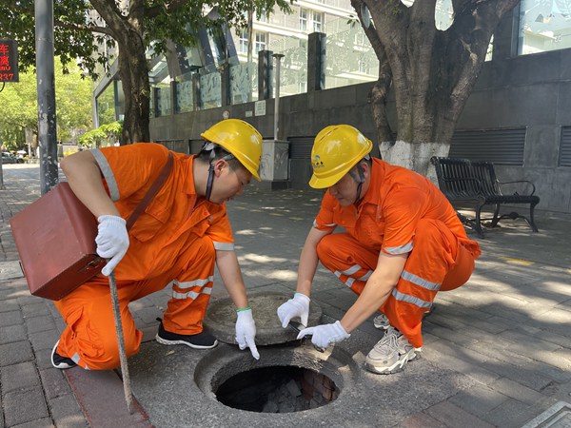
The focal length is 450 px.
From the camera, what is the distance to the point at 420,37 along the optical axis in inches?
230

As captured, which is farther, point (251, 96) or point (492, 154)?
point (251, 96)

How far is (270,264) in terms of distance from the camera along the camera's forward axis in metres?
4.34

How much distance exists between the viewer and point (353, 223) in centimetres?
251

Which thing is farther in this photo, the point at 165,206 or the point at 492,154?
the point at 492,154

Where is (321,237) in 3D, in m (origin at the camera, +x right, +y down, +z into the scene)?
(0.22, 0.14, 2.72)

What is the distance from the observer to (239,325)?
235cm

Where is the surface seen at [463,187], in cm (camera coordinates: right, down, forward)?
(253, -37, 633)

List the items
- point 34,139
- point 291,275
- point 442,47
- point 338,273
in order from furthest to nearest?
point 34,139, point 442,47, point 291,275, point 338,273

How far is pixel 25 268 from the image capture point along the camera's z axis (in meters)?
1.94

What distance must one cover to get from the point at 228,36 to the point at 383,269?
16732 mm

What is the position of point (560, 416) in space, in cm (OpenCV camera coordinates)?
(110, 81, 179)

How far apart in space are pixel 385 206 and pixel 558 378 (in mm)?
1154

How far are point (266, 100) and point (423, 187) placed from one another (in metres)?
11.3

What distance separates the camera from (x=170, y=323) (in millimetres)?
2475

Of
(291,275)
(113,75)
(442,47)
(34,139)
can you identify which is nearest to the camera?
(291,275)

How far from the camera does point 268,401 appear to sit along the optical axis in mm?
2549

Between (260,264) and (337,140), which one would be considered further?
(260,264)

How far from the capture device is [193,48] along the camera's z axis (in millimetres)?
18781

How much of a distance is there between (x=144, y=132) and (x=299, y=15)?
3042 cm

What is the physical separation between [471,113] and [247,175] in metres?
7.26

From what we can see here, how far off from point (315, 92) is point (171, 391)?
1046 centimetres

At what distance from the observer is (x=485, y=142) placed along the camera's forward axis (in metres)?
8.16
